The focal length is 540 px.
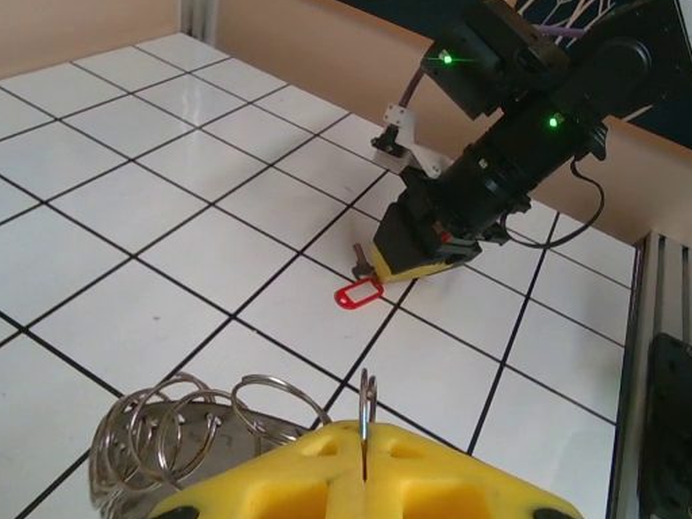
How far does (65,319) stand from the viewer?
1.235ft

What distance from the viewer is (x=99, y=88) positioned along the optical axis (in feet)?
2.035

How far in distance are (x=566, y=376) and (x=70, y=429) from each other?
37.4 cm

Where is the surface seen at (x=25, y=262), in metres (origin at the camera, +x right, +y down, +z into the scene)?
(-0.244, 0.003, 0.406)

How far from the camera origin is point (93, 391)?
0.342m

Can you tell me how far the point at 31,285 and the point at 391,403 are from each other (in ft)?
0.906

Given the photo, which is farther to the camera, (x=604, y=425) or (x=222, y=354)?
(x=604, y=425)

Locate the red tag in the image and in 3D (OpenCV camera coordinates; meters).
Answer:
[358,295], at (0.011, 0.031, 0.463)

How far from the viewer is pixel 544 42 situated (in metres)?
0.340

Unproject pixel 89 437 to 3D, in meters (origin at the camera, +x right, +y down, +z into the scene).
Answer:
(-0.153, 0.106, 0.320)

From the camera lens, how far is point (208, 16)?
32.54 inches

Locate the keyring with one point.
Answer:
(368, 402)

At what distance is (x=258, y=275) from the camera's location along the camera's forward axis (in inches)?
17.88

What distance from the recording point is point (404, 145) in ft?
1.468

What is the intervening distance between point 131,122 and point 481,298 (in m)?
0.415

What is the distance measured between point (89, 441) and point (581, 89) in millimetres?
363

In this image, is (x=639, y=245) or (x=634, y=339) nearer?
(x=634, y=339)

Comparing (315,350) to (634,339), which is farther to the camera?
(634,339)

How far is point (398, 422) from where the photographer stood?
377 millimetres
